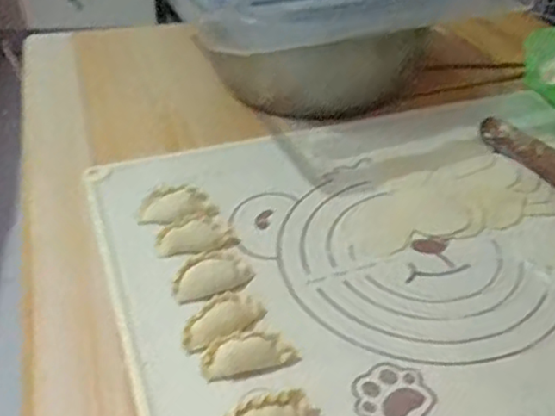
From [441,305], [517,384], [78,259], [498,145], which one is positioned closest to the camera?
[517,384]

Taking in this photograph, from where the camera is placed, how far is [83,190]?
588 mm

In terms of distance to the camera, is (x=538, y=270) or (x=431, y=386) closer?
(x=431, y=386)

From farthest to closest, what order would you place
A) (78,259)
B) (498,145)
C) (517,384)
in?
1. (498,145)
2. (78,259)
3. (517,384)

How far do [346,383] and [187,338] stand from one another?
0.108 metres

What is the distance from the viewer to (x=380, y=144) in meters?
0.640

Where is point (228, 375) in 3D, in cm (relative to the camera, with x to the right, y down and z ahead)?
(-3.0, 10.7, 42.4)

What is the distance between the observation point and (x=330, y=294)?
0.479 metres

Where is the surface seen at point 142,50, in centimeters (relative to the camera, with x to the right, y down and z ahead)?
(-16.8, -19.8, 84.4)

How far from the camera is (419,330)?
454mm

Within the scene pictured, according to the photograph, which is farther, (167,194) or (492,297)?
(167,194)

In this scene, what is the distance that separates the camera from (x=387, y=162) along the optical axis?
24.42 inches

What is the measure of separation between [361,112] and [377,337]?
294mm

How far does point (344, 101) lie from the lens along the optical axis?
0.661 m

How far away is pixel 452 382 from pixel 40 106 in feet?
1.684

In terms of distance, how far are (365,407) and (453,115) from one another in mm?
395

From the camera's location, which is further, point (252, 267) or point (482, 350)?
point (252, 267)

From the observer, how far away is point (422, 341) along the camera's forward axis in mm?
446

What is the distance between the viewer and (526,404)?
405mm

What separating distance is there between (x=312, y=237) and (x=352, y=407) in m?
0.165

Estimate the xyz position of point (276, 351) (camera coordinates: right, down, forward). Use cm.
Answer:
(0.0, 9.2, 42.6)

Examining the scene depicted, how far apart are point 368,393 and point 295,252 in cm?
14.0

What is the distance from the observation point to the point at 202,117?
680 mm
